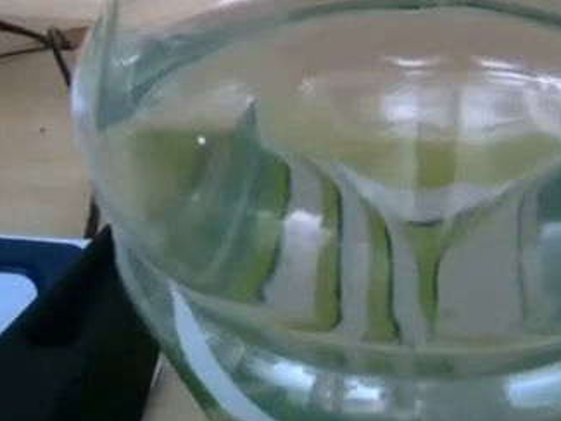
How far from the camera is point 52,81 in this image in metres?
0.446

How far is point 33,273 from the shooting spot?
0.618ft

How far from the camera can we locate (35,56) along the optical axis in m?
0.485

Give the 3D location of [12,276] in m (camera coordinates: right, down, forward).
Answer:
(-0.079, 0.020, 0.189)

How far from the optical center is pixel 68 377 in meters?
0.077

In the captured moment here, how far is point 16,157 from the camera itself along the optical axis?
1.221ft

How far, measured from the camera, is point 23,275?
0.189m

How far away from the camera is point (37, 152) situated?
37.3 centimetres

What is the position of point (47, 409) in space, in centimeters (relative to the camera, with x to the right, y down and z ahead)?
(-2.6, 2.3, 7.2)

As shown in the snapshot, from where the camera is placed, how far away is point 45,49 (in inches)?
19.35

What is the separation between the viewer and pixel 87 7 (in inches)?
21.01
